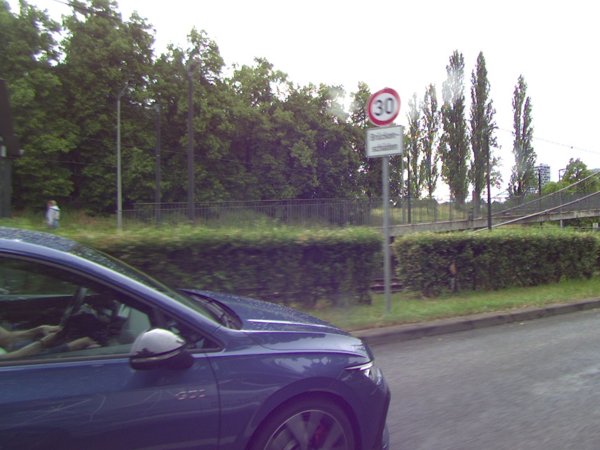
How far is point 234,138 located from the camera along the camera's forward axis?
43697 mm

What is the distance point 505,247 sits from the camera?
10199 millimetres

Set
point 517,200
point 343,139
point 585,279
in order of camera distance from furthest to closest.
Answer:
1. point 343,139
2. point 517,200
3. point 585,279

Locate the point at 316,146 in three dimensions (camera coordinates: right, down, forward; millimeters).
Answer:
(1757, -7932, 44130)

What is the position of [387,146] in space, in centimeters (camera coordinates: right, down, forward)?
(136, -118, 651)

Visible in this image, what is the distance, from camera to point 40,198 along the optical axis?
2984 cm

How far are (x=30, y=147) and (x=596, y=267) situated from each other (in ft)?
106

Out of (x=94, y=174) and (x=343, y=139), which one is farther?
(x=343, y=139)

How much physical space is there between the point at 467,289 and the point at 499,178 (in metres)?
71.1

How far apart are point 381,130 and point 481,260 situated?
4.87m

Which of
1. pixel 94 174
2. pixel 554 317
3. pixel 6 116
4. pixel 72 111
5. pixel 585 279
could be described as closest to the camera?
pixel 554 317

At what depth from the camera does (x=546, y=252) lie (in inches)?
447

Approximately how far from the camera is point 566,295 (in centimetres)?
822

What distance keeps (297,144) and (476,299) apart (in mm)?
34533

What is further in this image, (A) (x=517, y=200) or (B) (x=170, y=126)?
(B) (x=170, y=126)

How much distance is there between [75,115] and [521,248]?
105 feet

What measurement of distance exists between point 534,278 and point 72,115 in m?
35.3

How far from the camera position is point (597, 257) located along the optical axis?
13.3m

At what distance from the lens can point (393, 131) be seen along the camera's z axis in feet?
21.2

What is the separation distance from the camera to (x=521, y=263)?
34.2 ft

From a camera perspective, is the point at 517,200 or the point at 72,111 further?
the point at 72,111

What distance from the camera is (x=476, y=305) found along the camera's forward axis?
711 centimetres

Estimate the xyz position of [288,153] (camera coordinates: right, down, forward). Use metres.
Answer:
(-1.24, -7.15, 43.70)
